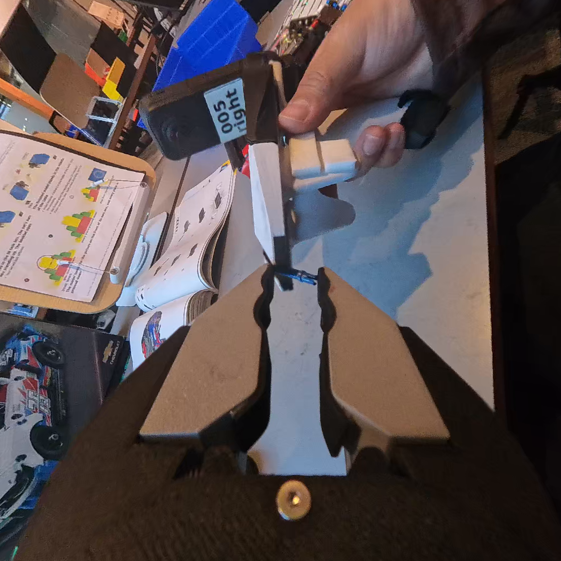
> Between the spot at pixel (x=411, y=442) and the spot at pixel (x=198, y=176), what's closest to the camera?
The spot at pixel (x=411, y=442) is nearer.
> Between the spot at pixel (x=266, y=74) and the spot at pixel (x=527, y=271), what's closest to the camera?
The spot at pixel (x=266, y=74) is nearer.
> Between the spot at pixel (x=151, y=419) and the spot at pixel (x=343, y=233), what's closest to the camera?
The spot at pixel (x=151, y=419) is nearer.
> What's the camera's distance to the spot at pixel (x=524, y=409) (inches)? No need to be exact.
Approximately 9 inches.
> Work out how far the spot at pixel (x=343, y=233) is from the spot at pixel (x=266, y=74). (in inches) No need to be exact.
Close to 6 inches.
> Between the spot at pixel (x=527, y=271) and the spot at pixel (x=411, y=442), how far is it (inches)? No need to be exact.
Around 10 inches, point to point.
